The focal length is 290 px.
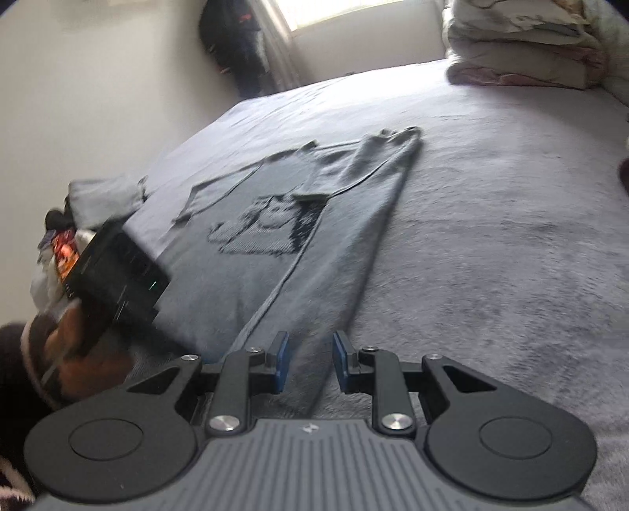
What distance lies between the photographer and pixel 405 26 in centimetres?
167.4

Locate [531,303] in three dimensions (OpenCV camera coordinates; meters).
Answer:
(0.165, 0.028, 0.173)

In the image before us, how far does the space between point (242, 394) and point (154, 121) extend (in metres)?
2.37

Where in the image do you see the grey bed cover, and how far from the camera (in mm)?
(491, 244), 230 mm

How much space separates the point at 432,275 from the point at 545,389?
133 mm

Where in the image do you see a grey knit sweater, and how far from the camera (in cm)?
[252, 252], 35.2 cm

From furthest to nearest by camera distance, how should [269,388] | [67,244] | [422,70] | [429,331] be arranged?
[422,70] > [67,244] > [429,331] > [269,388]

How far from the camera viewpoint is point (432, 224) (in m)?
0.28

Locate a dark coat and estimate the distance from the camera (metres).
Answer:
(236, 44), 1.884 metres

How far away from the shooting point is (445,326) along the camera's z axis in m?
0.19

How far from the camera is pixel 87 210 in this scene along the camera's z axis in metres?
0.69

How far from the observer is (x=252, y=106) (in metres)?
1.52

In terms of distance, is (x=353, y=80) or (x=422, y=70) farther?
(x=353, y=80)

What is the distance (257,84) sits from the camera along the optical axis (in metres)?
2.22

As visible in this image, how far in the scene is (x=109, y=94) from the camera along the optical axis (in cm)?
143.5

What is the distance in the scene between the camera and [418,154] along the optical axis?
15.78 inches

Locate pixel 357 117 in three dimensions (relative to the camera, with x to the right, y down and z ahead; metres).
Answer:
(0.115, -0.369, 0.655)

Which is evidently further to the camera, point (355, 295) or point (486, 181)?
point (486, 181)

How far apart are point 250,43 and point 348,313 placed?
2.59 m

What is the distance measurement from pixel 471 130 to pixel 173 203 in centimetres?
67.4
